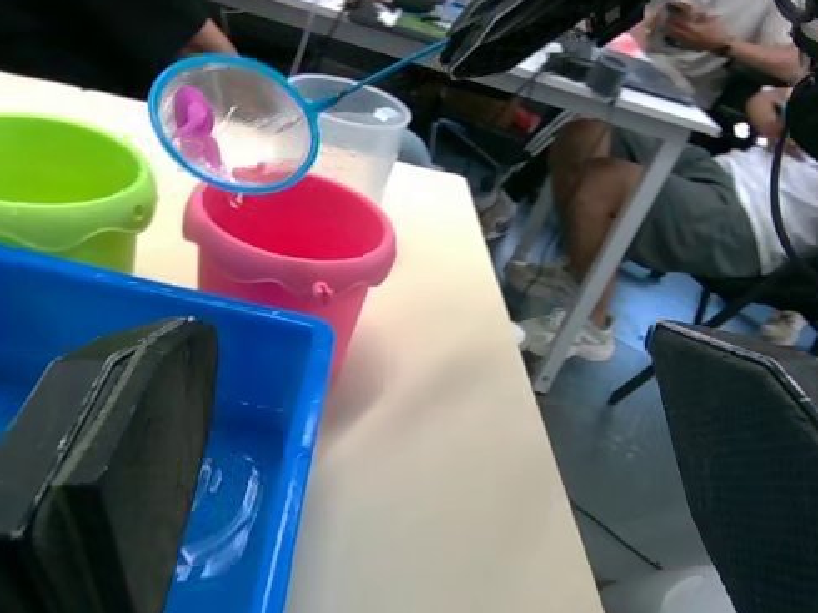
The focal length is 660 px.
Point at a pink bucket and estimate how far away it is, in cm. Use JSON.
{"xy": [299, 262], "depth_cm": 29.9}
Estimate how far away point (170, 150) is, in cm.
29.9
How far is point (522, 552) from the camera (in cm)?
32.8
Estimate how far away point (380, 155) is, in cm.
42.0
